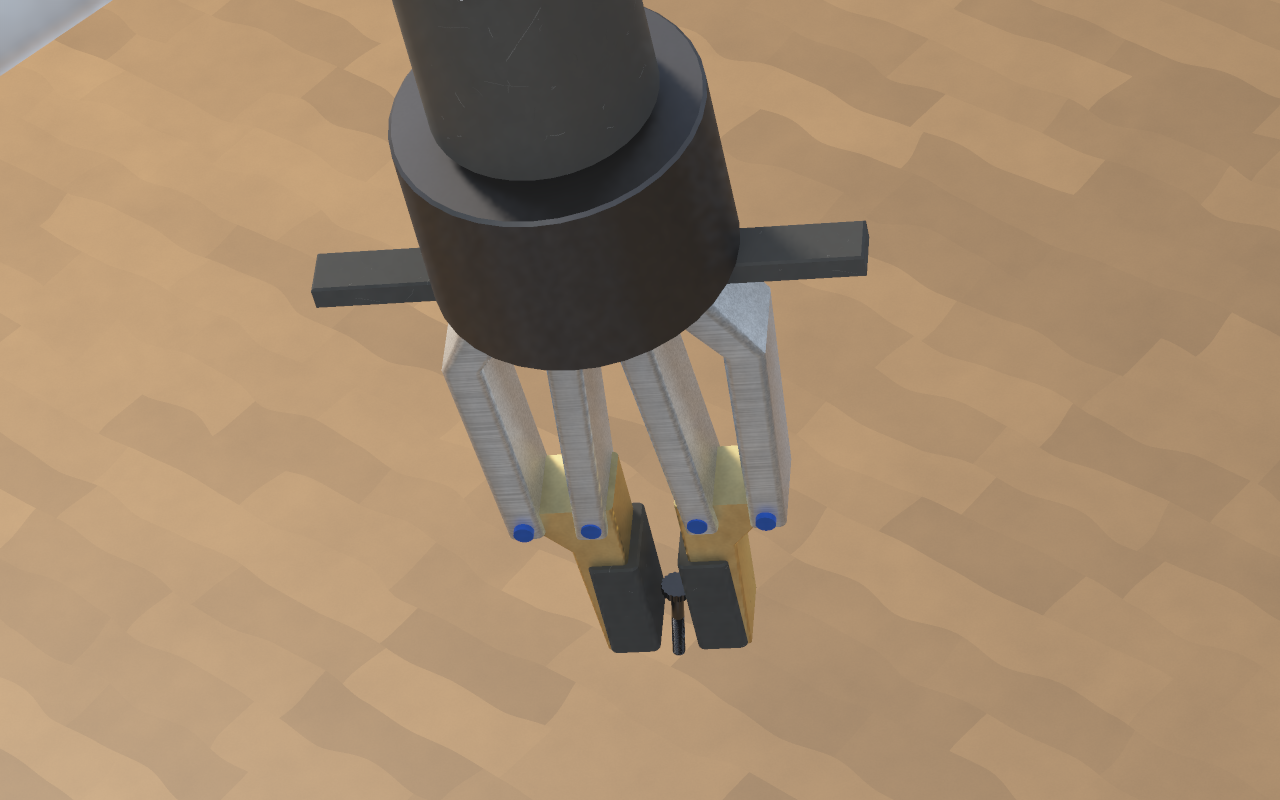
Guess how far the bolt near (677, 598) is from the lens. 0.99 m
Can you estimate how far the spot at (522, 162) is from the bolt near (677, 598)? 0.16 m
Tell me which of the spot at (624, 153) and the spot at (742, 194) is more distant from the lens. The spot at (742, 194)
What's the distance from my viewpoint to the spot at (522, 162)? 0.86 m
